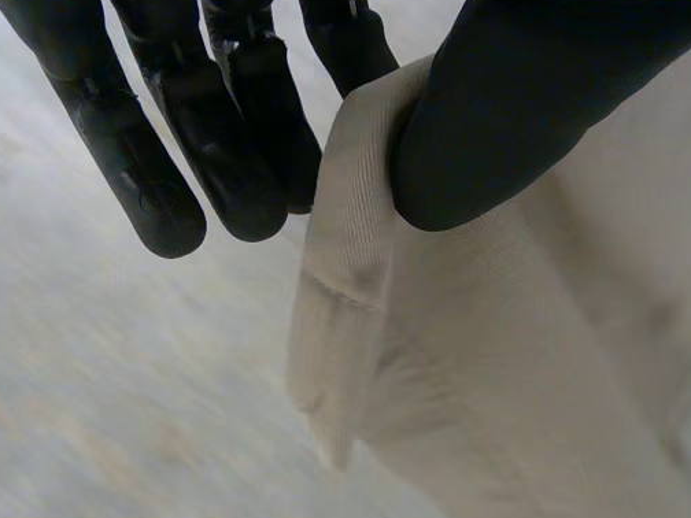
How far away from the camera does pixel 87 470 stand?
524 millimetres

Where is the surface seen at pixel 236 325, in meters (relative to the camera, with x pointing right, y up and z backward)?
(-0.118, -0.071, -0.576)

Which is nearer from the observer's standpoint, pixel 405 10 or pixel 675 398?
pixel 675 398

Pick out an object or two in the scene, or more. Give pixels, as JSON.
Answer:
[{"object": "shorts", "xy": [424, 326]}]

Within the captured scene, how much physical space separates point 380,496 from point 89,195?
45.9 centimetres

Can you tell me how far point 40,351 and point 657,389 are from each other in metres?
0.654

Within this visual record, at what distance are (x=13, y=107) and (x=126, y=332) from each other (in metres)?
0.326

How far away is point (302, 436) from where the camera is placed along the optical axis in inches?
21.54

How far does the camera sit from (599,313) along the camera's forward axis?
23.83 inches

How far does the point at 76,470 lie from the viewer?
0.523m

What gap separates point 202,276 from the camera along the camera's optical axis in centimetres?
58.9

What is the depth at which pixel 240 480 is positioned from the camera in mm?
532

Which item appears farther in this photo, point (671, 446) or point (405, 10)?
point (405, 10)

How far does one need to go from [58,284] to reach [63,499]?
22.1 centimetres

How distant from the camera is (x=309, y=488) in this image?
1.751 feet

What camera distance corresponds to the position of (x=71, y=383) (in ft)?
1.795

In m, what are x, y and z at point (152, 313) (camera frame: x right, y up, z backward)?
(-0.209, -0.059, -0.574)
